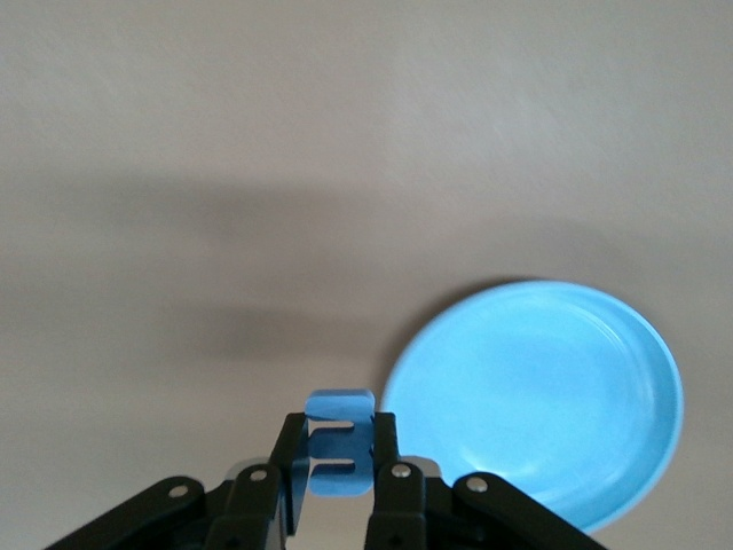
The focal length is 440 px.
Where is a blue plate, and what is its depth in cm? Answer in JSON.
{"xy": [541, 384], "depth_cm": 30.4}
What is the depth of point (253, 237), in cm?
28.5
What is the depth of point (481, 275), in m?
0.290
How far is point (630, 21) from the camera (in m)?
0.251
